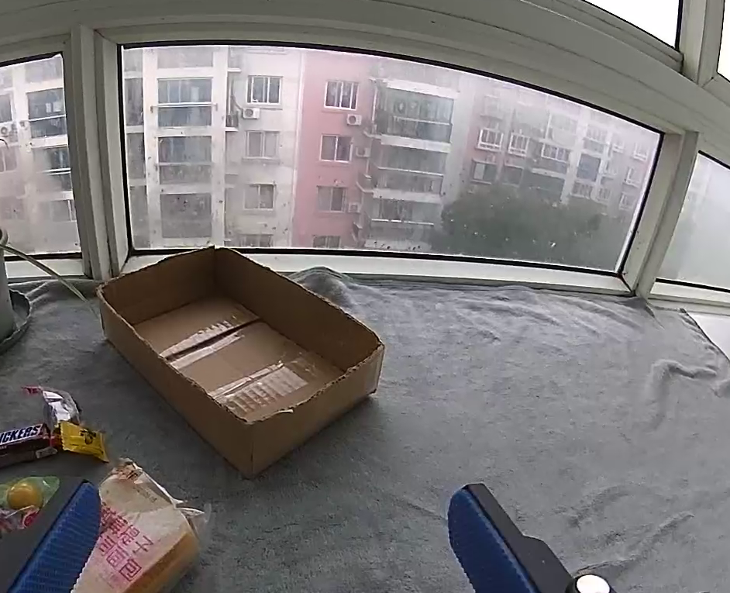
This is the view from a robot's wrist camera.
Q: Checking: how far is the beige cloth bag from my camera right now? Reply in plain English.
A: There isn't a beige cloth bag in this view.
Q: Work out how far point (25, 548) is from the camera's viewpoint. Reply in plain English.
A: Somewhere near 6.4 cm.
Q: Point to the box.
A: (242, 347)
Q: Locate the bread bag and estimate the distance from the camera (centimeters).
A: (137, 556), 22.3 cm
